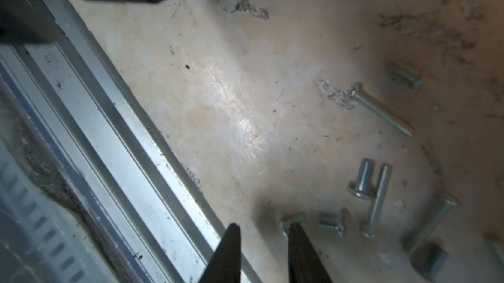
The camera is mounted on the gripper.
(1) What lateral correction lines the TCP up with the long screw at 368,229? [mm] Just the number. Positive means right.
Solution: +56
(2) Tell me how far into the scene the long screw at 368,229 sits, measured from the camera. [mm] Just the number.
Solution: 99
